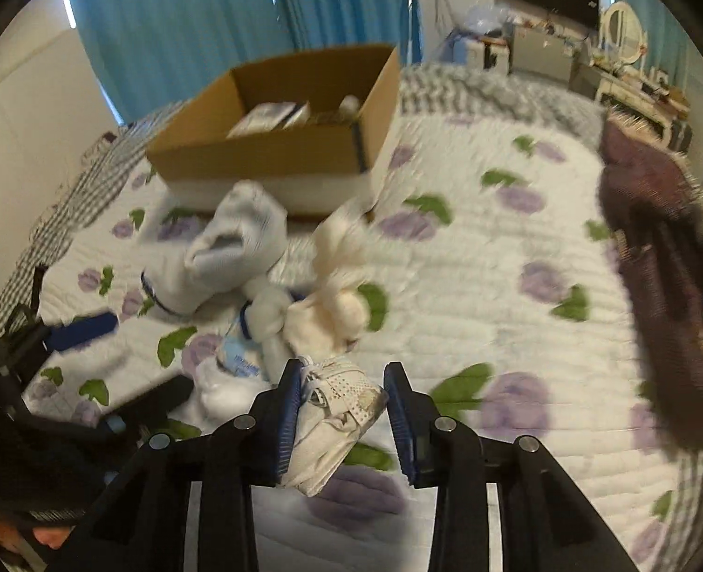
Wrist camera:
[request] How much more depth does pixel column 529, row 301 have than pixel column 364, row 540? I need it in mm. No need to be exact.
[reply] about 88 mm
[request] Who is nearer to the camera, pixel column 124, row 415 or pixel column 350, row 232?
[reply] pixel column 124, row 415
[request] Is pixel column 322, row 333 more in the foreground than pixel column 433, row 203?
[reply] yes
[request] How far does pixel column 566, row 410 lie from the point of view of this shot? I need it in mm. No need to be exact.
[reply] about 115 mm
